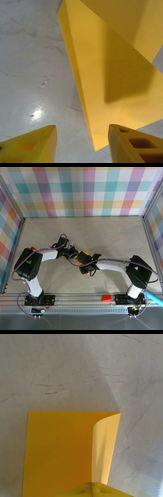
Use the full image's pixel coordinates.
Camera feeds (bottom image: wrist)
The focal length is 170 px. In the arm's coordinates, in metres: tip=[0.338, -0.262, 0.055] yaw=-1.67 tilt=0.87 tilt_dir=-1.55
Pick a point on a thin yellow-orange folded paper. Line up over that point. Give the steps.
Thin yellow-orange folded paper: pixel (59, 449)
Going straight down, the gripper lands at: (58, 472)
Offset right in the picture ≈ 0.002 m
Offset up in the picture ≈ 0.016 m
Picture right, in the arm's axes = (cos(yaw), sin(yaw)) = (cos(-1.67), sin(-1.67)) = (-0.099, -0.995)
Picture up, in the arm's axes = (-sin(yaw), cos(yaw)) = (0.995, -0.099)
Move = offset right × picture right + offset up × picture up = 0.002 × (-0.099, -0.995) + 0.016 × (0.995, -0.099) = (0.016, -0.004) m
Goal = tip + move = (0.338, -0.262) + (0.016, -0.004) = (0.354, -0.266) m
Length of the move = √(0.016² + (-0.004)²) = 0.016 m
Already lined up (within 0.02 m)? 0.016 < 0.02, so yes
